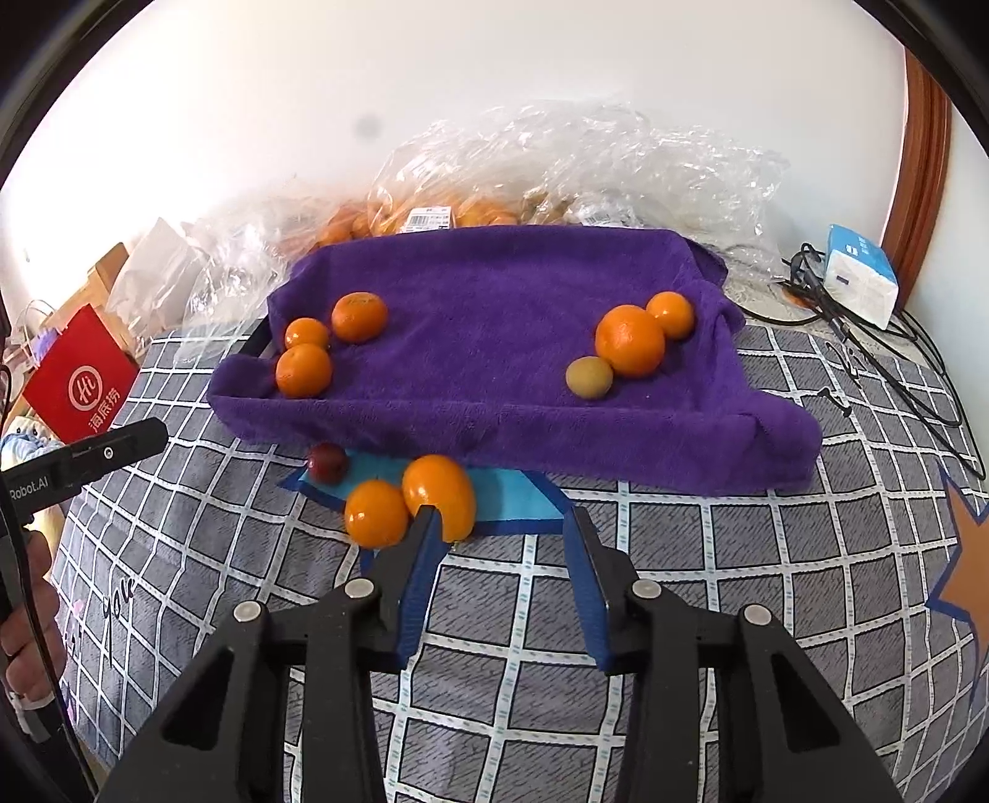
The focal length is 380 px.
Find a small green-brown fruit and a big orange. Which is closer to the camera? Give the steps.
Small green-brown fruit: pixel (591, 377), depth ≈ 19.8 cm
Big orange: pixel (441, 495), depth ≈ 16.0 cm
Comparison: 16.0 < 19.8
Closer: big orange
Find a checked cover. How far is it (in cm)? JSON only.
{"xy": [680, 556], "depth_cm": 15.3}
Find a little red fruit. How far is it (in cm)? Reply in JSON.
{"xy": [328, 462], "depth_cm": 18.8}
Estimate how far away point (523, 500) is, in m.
0.18
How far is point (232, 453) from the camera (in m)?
0.22
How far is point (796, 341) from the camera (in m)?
0.23
